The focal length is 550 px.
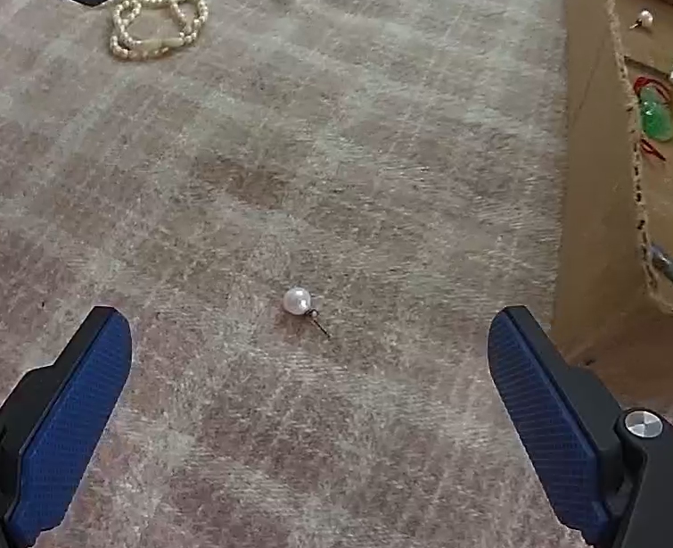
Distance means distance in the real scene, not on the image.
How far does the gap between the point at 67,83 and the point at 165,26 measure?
52 millimetres

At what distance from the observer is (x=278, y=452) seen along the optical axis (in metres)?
0.15

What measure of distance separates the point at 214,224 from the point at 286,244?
0.082ft

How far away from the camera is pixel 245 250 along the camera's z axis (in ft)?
0.57

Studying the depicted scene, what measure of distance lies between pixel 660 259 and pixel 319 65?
0.504 feet

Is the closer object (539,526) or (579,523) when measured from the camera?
(579,523)

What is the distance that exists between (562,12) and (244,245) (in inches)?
8.07

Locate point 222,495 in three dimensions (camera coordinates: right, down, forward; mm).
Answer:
(-30, 62, 141)

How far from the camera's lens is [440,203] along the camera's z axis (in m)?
0.19

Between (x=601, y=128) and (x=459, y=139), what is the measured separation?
59 millimetres

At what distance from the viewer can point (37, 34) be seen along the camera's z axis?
212 millimetres

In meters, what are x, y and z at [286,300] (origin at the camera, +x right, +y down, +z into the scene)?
(-0.015, 0.008, 0.165)

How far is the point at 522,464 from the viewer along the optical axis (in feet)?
0.49

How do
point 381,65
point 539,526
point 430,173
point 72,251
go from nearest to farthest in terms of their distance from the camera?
point 539,526, point 72,251, point 430,173, point 381,65

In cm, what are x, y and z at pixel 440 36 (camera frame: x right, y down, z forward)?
(4.8, -10.5, 22.7)

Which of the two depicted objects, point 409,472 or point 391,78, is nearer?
point 409,472

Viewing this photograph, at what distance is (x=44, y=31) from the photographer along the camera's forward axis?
213 millimetres

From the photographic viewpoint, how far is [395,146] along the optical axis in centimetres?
19.6

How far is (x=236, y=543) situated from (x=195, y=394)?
0.148ft

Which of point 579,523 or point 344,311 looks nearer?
point 579,523

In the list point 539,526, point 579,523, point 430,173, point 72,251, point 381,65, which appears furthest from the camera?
point 381,65

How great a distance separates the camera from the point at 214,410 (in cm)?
15.2

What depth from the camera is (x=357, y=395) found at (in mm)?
156
